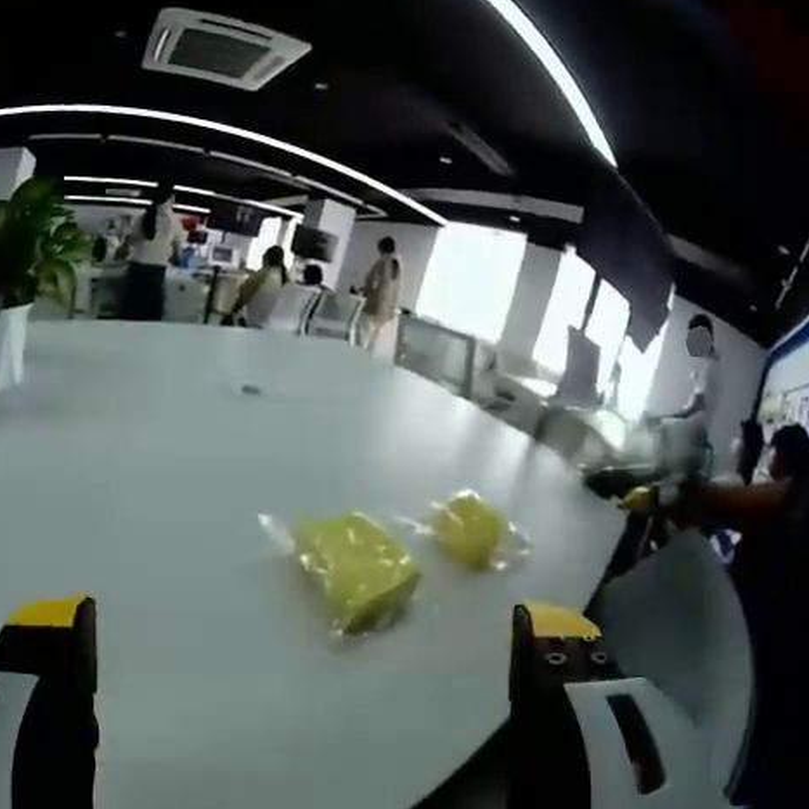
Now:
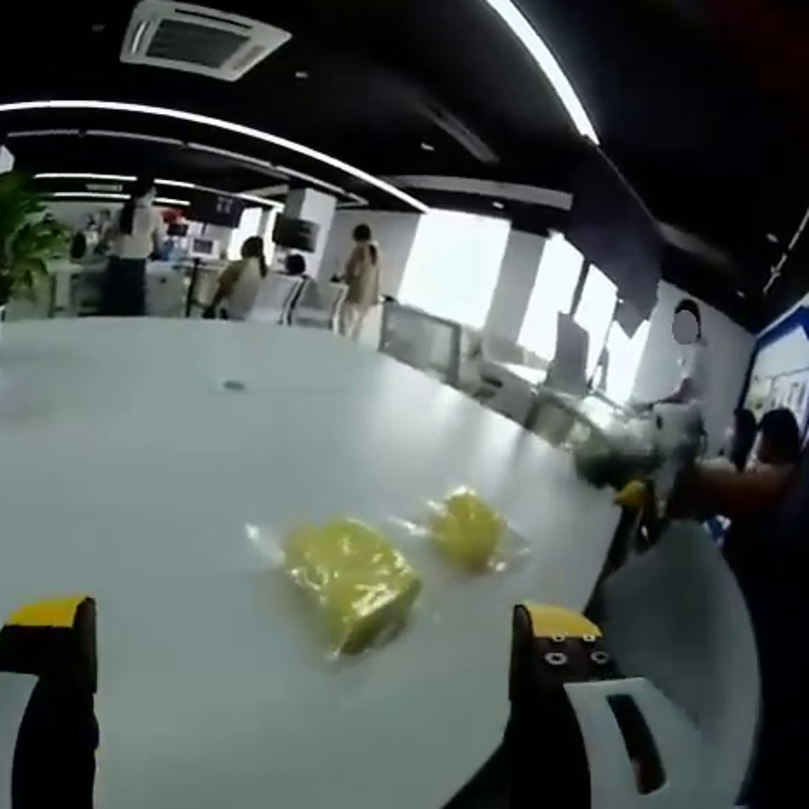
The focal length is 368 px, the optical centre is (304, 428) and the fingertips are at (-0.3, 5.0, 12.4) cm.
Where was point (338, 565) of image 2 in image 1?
[343, 552]
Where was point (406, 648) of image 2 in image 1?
[405, 637]
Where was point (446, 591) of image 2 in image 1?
[447, 586]
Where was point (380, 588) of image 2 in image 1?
[382, 575]
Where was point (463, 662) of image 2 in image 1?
[460, 652]
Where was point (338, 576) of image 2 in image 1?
[343, 561]
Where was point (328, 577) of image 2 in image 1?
[333, 563]
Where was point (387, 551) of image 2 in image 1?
[390, 544]
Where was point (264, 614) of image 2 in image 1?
[271, 602]
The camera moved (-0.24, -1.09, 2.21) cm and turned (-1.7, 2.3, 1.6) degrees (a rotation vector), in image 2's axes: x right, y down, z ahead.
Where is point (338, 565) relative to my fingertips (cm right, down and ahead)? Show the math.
Match in image 1: (343, 552)
Lens distortion: small
With the camera's turn undone = (343, 552) rotated by (1.7, -2.3, -1.6) degrees = (331, 539)
Disparity in y = 539 - 565 = -26 px
Pixels from centre = 539 - 428 = 111 px
Depth = (focal length * move down - pixels from centre * move ahead) / disparity = (368 * (-1.09) - 111 * 2.21) / (-26) = (-401.12 - 245.31) / (-26) = -646.43 / (-26) = 24.9 cm
Right of the camera: about 2.4 cm
Down from the camera: about 9.7 cm
From the fingertips = (right, down, depth) - fingertips = (2.4, 9.7, 24.9) - (-0.3, 5.0, 12.4) = (2.7, 4.7, 12.5) cm
Would closing now pinch that exact spot? no
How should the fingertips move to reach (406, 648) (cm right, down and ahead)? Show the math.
Match in image 1: (405, 637)
Lens distortion: too large to triangulate
Estimated depth: about 22.5 cm
Right of the camera: about 7.3 cm
Down from the camera: about 15.9 cm
From the fingertips = (right, down, depth) - fingertips = (7.3, 15.9, 22.5) - (-0.3, 5.0, 12.4) = (7.6, 10.9, 10.1) cm
Would closing now pinch that exact spot? no
